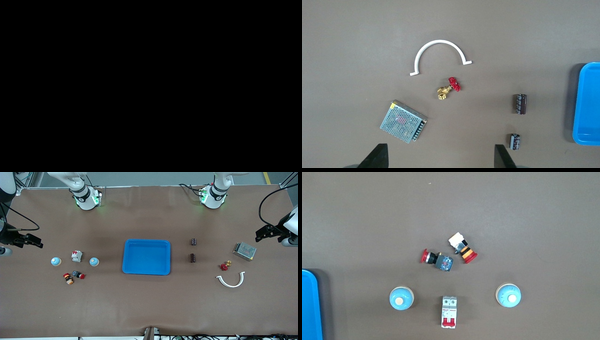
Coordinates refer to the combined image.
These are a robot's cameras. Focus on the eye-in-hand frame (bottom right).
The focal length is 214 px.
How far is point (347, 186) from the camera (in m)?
0.536
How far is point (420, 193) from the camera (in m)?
0.535
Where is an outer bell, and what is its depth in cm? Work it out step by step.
Position in the image: (508, 295)
Edges: (496, 298), (521, 292)
Apparent size = √((521 − 496)² + (298 − 292)²) = 26 px
Physical size ≈ 6.3 cm
Distance = focal length × physical size / apparent size = 214 × 6.3 / 26 = 51.9 cm
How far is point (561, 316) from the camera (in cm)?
58.0
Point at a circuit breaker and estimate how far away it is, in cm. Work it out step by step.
Position in the image: (449, 312)
Edges: (449, 296), (449, 328)
Apparent size = 328 − 296 = 32 px
Physical size ≈ 7.7 cm
Distance = focal length × physical size / apparent size = 214 × 7.7 / 32 = 51.5 cm
